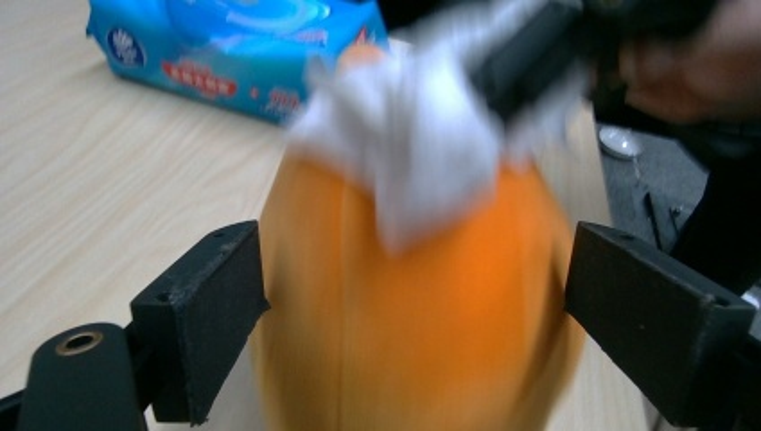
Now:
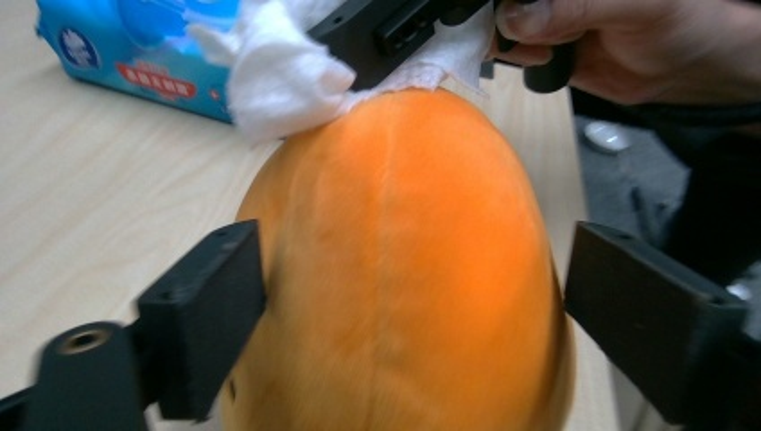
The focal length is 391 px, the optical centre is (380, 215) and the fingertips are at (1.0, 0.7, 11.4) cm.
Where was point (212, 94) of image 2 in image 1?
[252, 93]
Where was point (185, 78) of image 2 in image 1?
[227, 77]
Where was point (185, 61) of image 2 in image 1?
[229, 62]
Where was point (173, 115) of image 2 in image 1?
[212, 112]
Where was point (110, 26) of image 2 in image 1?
[159, 27]
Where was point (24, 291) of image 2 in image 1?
[86, 273]
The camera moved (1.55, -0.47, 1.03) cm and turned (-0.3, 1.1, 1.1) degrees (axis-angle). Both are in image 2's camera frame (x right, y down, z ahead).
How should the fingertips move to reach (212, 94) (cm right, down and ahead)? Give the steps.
In image 1: (252, 93)
Lens distortion: small
With the camera's turn undone = (252, 93) rotated by (0.3, -1.1, -1.1) degrees = (241, 93)
Shift in x = 241 - 212 = 29 px
Pixels from centre = 241 - 380 = -139 px
Depth = (focal length * move right - pixels from centre * move ahead) / shift = (391 * 1.55 - (-139) * 1.03) / 29 = (606.05 - (-143.17)) / 29 = 749.22 / 29 = 25.8 cm
Right of the camera: about -11.2 cm
Down from the camera: about -8.1 cm
Offset = (right, down, depth) - fingertips = (-11.2, -8.1, 25.8) - (1.0, 0.7, 11.4) = (-12.2, -8.8, 14.4) cm
Between the fingers? no
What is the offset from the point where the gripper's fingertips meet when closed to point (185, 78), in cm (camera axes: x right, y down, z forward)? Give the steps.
In image 1: (227, 77)
Lens distortion: small
With the camera's turn undone = (227, 77) rotated by (0.3, -1.1, -1.1) degrees = (215, 77)
Shift in x = 215 - 185 = 30 px
Pixels from centre = 215 - 380 = -165 px
Depth = (focal length * move right - pixels from centre * move ahead) / shift = (391 * 1.55 - (-165) * 1.03) / 30 = (606.05 - (-169.95)) / 30 = 776 / 30 = 25.9 cm
Right of the camera: about -13.0 cm
Down from the camera: about -9.2 cm
Offset = (right, down, depth) - fingertips = (-13.0, -9.2, 25.9) - (1.0, 0.7, 11.4) = (-14.0, -9.9, 14.5) cm
Between the fingers? no
